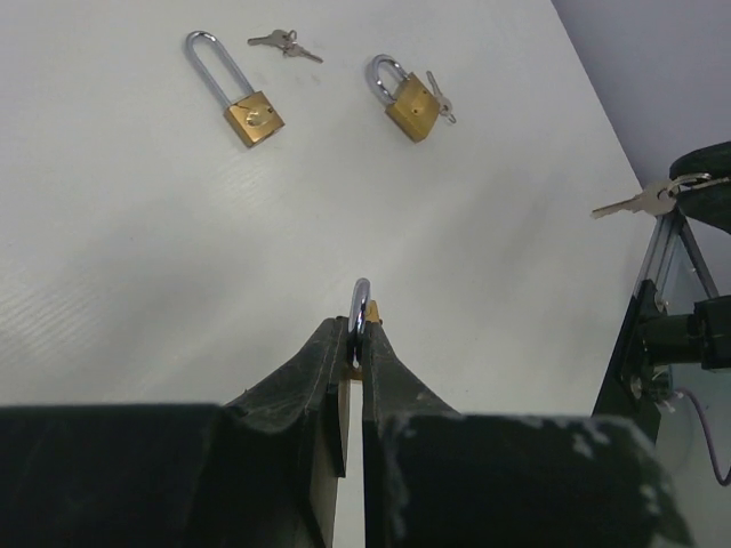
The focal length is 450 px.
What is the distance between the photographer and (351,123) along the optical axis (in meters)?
0.341

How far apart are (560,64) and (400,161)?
0.377 metres

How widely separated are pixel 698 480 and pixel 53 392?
0.797m

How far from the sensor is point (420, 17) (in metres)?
0.421

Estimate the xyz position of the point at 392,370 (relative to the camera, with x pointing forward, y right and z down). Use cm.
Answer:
(9.9, 0.5, 2.0)

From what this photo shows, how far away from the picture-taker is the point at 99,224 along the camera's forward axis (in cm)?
22.4

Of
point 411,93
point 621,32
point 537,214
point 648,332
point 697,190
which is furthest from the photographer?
point 621,32

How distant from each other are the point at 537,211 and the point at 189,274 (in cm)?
38.0

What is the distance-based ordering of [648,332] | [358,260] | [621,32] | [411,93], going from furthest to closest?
[621,32] > [648,332] > [411,93] > [358,260]

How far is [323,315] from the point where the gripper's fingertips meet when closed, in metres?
0.150

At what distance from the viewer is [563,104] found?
58.0cm

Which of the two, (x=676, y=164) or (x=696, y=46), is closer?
(x=676, y=164)

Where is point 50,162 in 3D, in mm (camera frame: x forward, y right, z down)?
(215, -156, -56)

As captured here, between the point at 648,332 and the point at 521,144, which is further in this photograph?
the point at 648,332

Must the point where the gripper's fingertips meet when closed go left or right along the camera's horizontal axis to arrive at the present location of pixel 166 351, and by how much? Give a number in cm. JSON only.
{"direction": "left", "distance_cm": 10.2}

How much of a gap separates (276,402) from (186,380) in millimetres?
179

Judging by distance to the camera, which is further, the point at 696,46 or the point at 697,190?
the point at 696,46

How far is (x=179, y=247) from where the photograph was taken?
247mm

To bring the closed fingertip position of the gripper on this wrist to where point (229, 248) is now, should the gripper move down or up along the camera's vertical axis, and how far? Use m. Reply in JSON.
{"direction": "up", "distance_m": 0.034}

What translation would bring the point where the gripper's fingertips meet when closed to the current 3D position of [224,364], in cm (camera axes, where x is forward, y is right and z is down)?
(10.1, -7.7, 3.2)

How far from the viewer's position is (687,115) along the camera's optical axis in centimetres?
65.9

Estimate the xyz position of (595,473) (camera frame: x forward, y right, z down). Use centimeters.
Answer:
(3.2, 1.6, 1.4)

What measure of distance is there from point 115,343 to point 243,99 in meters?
0.160

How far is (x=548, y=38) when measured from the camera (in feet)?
1.927

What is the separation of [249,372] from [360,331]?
0.493ft

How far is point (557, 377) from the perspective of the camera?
457mm

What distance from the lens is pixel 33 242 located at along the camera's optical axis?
8.10 inches
